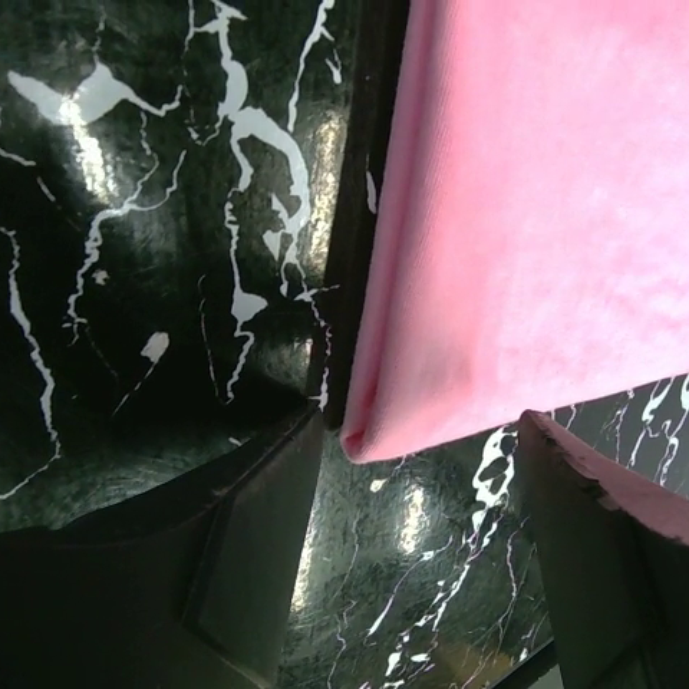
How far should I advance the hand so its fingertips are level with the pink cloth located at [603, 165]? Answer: 65 mm forward.
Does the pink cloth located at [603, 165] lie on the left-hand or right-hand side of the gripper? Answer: I'd say right.
